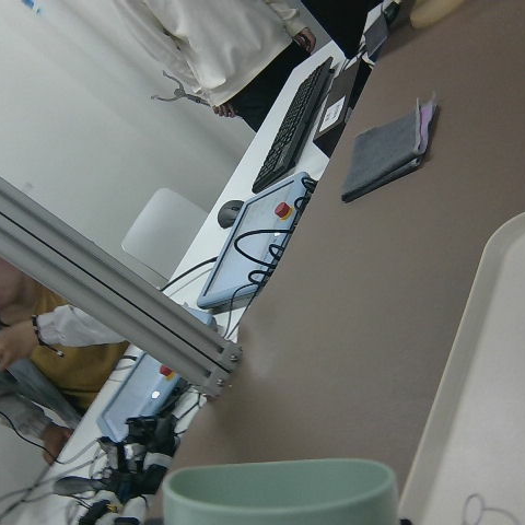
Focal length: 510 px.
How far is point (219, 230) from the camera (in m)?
1.311
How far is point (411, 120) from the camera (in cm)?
64.8
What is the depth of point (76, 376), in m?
1.474
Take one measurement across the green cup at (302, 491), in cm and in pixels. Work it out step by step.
Physical size ≈ 7.2 cm
Opposite edges: (163, 491), (396, 491)
Size in the image = 396 − 163 = 233 px
